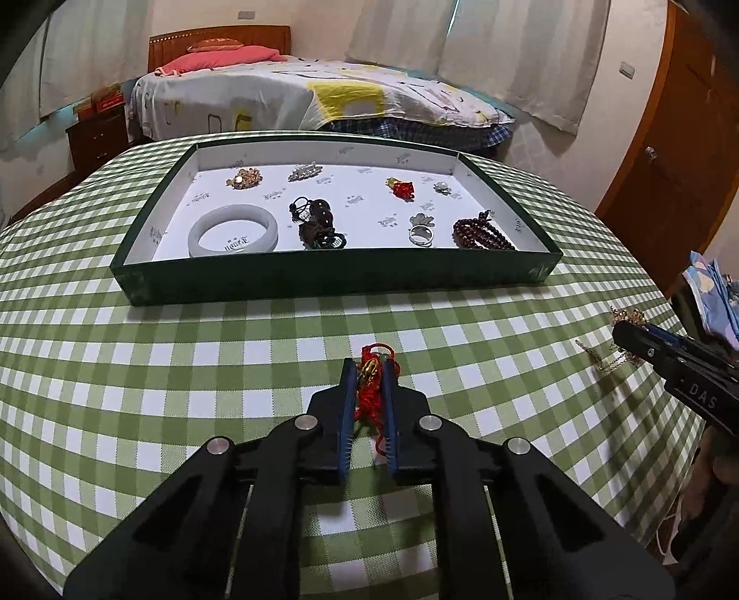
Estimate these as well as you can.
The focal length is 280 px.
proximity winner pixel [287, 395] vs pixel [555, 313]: pixel [287, 395]
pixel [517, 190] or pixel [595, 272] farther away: pixel [517, 190]
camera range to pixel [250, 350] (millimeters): 139
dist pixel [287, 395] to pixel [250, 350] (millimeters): 33
